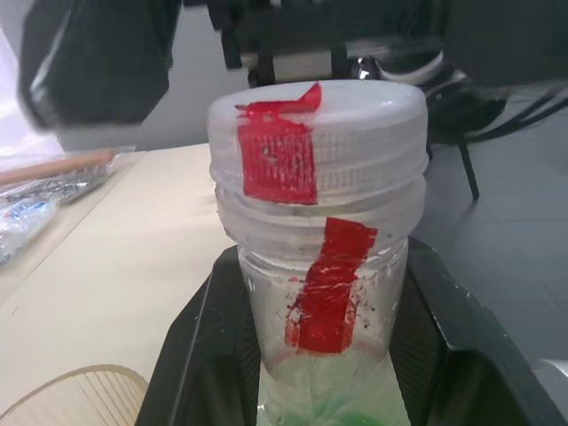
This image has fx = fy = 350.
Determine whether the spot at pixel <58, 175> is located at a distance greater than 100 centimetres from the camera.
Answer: No
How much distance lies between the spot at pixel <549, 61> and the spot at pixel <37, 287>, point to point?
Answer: 40.8 centimetres
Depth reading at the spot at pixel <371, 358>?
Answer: 6.8 centimetres
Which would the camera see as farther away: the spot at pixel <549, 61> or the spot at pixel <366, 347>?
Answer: The spot at pixel <549, 61>
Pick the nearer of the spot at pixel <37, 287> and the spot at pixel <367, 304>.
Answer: The spot at pixel <367, 304>
